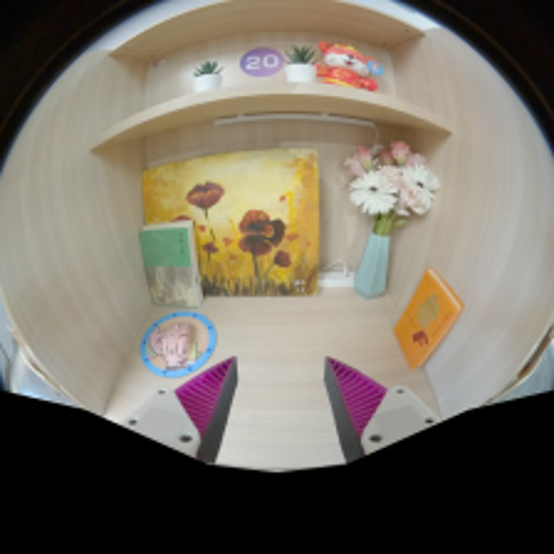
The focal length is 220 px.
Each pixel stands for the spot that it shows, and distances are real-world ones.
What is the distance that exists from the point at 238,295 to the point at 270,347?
20.4 centimetres

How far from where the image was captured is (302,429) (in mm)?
317

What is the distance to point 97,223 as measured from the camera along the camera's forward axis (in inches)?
13.58

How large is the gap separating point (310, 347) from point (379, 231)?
324 mm

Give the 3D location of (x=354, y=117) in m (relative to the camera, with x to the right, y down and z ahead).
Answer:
(0.191, -0.393, 0.399)

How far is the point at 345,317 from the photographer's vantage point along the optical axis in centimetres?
54.3

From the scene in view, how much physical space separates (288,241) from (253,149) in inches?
10.30

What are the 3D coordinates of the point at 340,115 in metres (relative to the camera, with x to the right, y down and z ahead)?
(0.153, -0.393, 0.400)

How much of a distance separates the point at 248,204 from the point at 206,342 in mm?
358

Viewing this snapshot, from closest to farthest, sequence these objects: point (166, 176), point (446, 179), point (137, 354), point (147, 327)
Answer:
point (446, 179), point (137, 354), point (166, 176), point (147, 327)

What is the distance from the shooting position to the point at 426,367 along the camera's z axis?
376mm

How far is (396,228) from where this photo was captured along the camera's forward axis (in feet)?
1.776

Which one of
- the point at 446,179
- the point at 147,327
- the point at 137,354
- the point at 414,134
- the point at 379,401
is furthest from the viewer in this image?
the point at 147,327

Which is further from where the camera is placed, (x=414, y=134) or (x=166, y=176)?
(x=166, y=176)

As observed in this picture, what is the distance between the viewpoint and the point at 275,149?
0.459m

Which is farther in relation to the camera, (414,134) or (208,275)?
(208,275)

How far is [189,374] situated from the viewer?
1.366 feet

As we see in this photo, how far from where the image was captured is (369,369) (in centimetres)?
41.0

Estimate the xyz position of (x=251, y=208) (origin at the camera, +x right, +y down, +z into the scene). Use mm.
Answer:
(-66, -169, 523)

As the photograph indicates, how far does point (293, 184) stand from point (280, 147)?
0.114 meters

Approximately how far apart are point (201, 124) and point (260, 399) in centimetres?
67.4

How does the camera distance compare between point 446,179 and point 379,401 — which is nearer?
point 379,401

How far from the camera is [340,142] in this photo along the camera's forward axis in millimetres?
474
